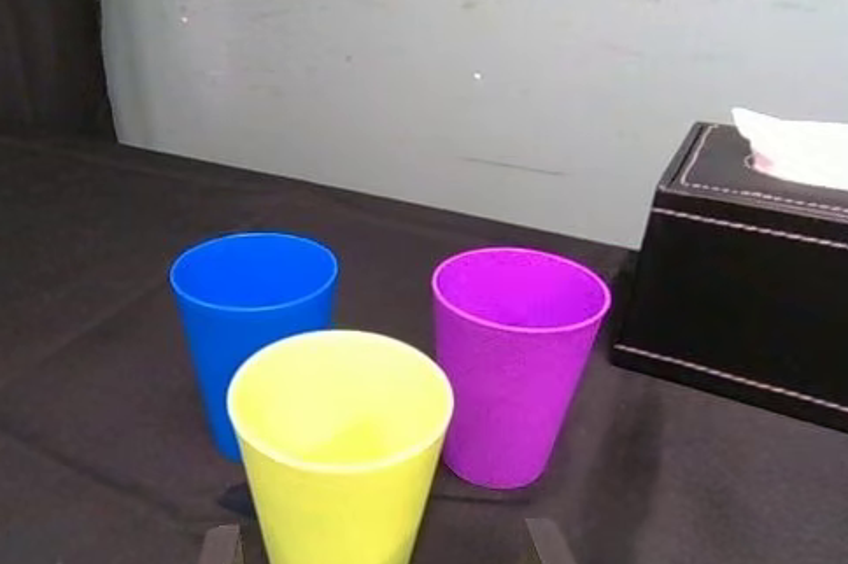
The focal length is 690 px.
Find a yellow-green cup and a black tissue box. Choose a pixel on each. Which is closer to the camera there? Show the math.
Yellow-green cup: pixel (340, 414), depth ~ 23.3 cm
Black tissue box: pixel (761, 282), depth ~ 29.5 cm
Comparison: 23.3 < 29.5
Closer to the camera: yellow-green cup
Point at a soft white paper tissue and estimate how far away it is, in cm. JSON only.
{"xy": [847, 156], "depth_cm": 30.6}
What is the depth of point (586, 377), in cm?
34.3
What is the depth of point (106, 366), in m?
0.348
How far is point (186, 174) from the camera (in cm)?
59.1
